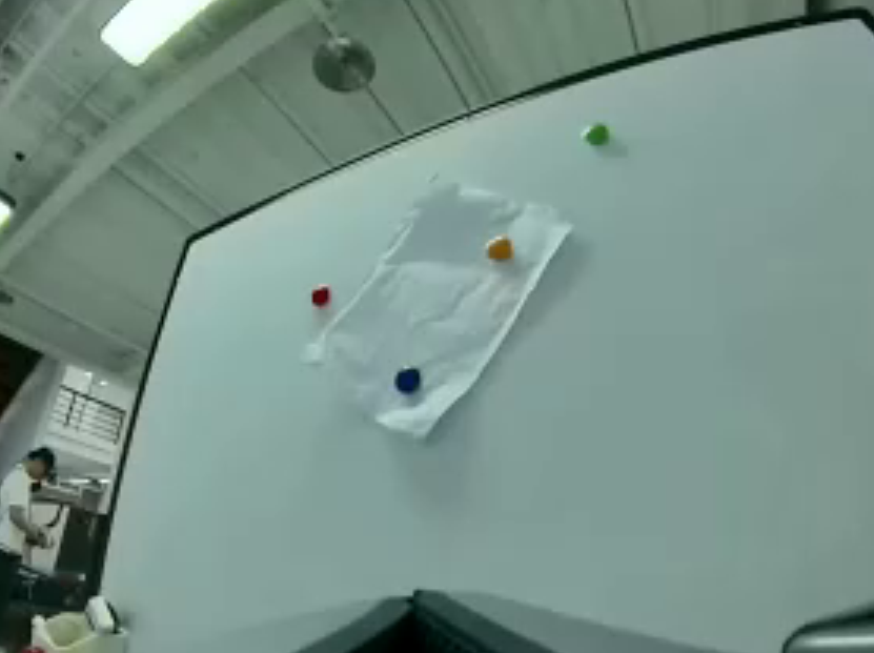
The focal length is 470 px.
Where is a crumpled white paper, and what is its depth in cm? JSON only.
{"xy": [443, 301], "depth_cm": 53.0}
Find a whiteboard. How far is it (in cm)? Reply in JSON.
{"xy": [758, 402], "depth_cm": 33.2}
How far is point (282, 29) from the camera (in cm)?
141.6
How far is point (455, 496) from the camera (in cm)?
43.1
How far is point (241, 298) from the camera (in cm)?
74.7
